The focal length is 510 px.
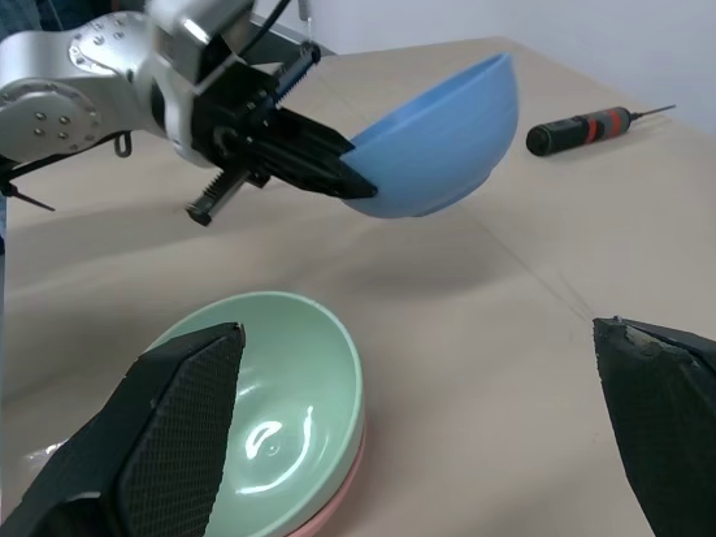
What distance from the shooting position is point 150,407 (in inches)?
2.60

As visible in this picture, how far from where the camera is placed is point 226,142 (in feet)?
0.97

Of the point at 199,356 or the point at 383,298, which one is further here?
the point at 383,298

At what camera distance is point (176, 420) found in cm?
6.9

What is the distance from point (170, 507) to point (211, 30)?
9.16 inches

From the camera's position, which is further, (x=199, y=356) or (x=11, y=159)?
(x=11, y=159)

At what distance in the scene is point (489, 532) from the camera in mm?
274

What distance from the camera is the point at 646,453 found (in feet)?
0.26

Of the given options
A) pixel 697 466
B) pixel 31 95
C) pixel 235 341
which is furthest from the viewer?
pixel 31 95

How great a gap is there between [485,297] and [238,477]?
236mm

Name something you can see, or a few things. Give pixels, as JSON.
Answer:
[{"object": "pink bowl", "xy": [313, 532]}]

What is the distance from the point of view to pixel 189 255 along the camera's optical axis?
1.433 feet

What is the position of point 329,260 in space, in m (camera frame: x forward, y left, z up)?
(0.437, 0.024, 0.006)

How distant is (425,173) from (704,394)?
0.24 m

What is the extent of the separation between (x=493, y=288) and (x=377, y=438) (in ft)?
0.57

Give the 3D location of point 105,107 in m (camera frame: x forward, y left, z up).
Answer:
(0.314, 0.152, 0.097)

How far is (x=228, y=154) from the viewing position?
30.3 cm

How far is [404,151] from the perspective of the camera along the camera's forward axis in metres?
0.29
